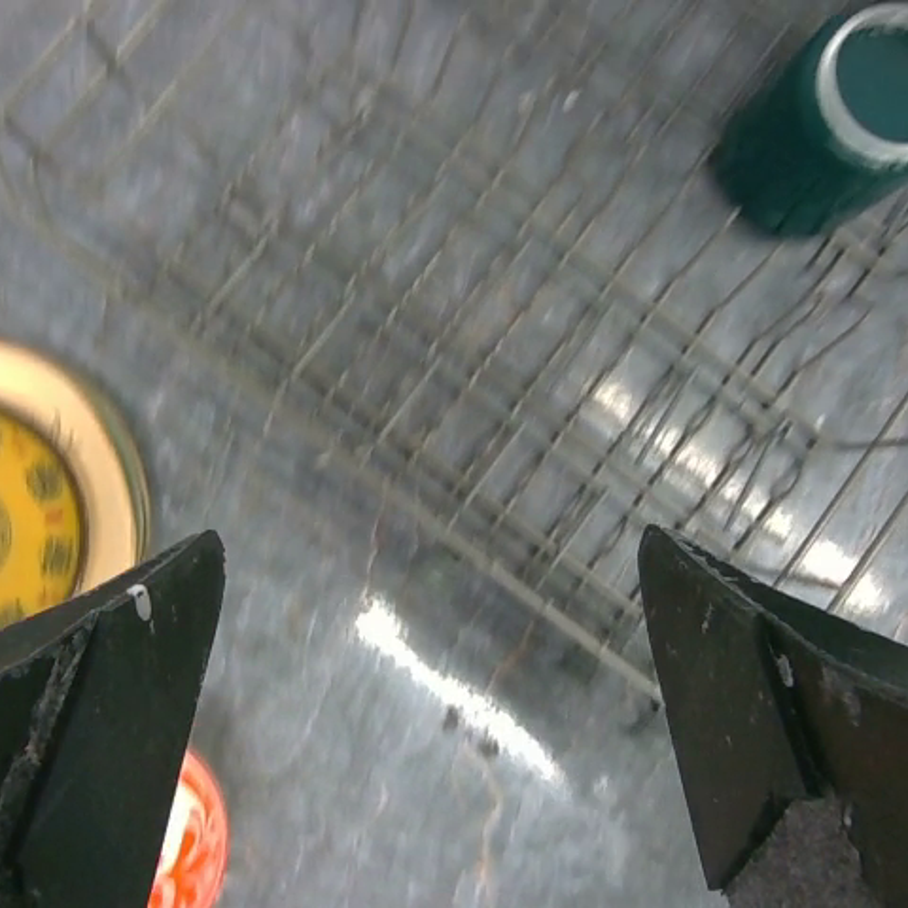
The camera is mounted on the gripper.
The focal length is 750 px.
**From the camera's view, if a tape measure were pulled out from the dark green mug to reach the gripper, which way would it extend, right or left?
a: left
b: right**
a: left

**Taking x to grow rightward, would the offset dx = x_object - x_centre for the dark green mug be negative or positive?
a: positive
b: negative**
a: positive

